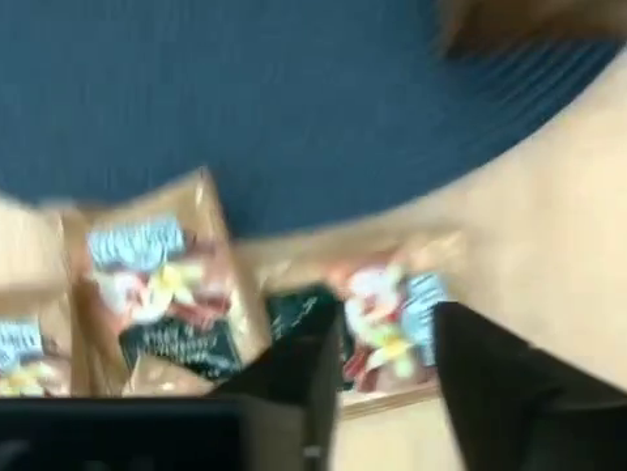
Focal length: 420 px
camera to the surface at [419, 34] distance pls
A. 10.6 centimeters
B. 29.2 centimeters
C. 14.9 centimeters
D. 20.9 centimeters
C
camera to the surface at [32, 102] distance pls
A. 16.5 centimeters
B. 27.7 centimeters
A
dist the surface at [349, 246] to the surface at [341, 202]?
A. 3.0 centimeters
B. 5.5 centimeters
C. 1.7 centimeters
C
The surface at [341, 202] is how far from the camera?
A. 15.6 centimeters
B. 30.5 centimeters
A
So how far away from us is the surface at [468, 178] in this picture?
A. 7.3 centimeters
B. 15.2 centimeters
B
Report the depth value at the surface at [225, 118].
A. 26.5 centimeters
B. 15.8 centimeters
B
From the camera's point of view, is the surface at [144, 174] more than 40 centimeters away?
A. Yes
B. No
B
